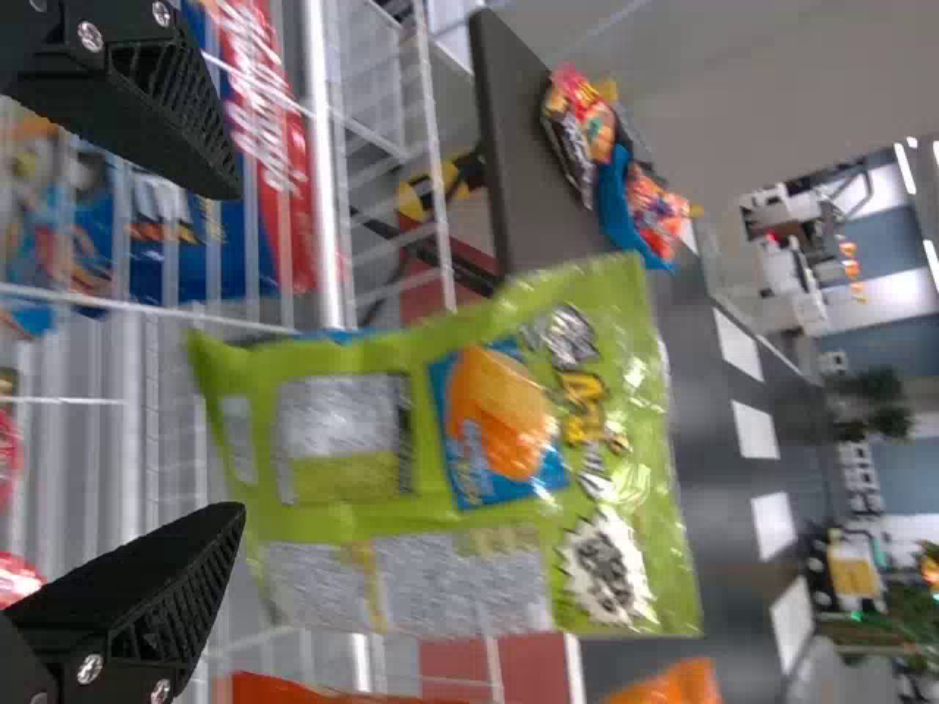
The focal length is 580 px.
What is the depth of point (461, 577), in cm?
24.2
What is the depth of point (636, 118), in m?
1.53
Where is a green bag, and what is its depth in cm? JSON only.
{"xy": [440, 484], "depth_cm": 24.1}
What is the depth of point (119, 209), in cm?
33.8
